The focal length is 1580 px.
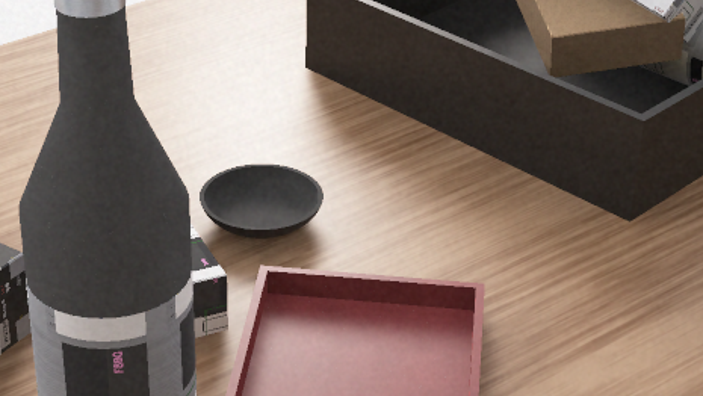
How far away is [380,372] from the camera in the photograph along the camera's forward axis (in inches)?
35.14

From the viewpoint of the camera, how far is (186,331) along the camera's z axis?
71.9 cm

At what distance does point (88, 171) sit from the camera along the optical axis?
660 millimetres

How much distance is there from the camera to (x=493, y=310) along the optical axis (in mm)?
951

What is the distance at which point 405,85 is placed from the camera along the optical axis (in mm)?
1139

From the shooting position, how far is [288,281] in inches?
37.34

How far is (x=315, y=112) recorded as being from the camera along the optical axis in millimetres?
1152
